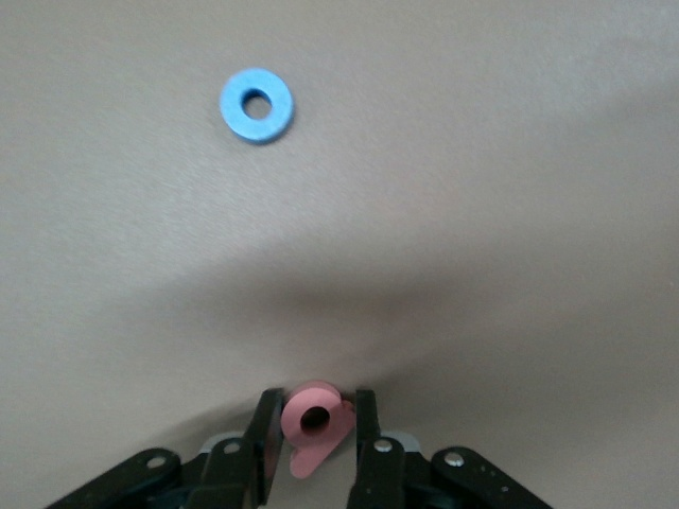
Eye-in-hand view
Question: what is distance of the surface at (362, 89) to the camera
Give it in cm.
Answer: 16 centimeters.

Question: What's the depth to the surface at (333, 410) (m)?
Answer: 0.15 meters.

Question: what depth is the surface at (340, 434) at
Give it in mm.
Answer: 153 millimeters.

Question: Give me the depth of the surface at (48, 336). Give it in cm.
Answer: 15 centimeters.

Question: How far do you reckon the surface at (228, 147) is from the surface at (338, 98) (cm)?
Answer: 5 centimeters.

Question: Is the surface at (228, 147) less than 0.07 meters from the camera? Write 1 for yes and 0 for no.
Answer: 0

